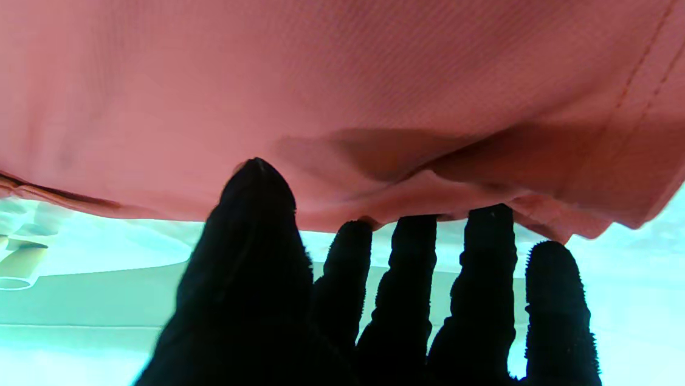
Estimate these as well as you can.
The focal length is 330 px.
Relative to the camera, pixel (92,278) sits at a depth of 413mm.
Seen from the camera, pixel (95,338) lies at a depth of 346mm.
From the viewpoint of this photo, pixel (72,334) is 360mm away.
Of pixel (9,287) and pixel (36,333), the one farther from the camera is pixel (9,287).
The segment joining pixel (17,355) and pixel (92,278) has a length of 97mm.
